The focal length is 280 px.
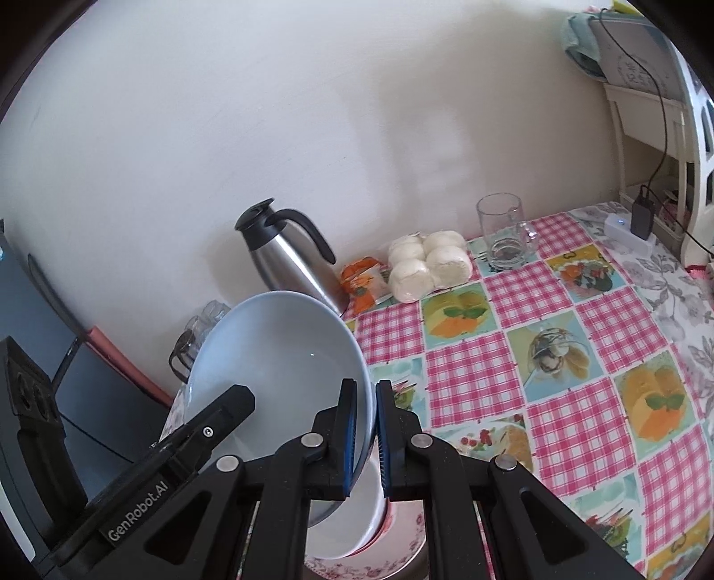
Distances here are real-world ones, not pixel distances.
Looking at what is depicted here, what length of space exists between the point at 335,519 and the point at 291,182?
582mm

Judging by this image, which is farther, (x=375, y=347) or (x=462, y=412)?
(x=375, y=347)

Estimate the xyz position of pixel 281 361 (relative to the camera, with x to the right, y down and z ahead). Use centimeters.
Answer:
(-4.6, 2.7, 15.1)

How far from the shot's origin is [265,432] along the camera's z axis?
0.14 meters

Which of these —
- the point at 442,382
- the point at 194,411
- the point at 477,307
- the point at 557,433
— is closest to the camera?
the point at 194,411

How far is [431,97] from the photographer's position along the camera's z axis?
381 mm

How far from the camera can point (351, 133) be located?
0.45 metres

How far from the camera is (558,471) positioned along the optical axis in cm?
20.5

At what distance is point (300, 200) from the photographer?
1.819 ft

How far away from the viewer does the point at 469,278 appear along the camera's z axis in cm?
45.5

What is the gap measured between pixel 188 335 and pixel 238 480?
74.6 centimetres

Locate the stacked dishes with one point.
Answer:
(357, 531)

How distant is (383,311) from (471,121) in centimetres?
42.1

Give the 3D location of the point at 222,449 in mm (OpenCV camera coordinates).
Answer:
(-82, 79, 132)

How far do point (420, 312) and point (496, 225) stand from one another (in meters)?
0.20

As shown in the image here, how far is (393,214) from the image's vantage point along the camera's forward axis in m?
0.57

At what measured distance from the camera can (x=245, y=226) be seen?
0.44m

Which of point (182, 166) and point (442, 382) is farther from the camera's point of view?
point (182, 166)
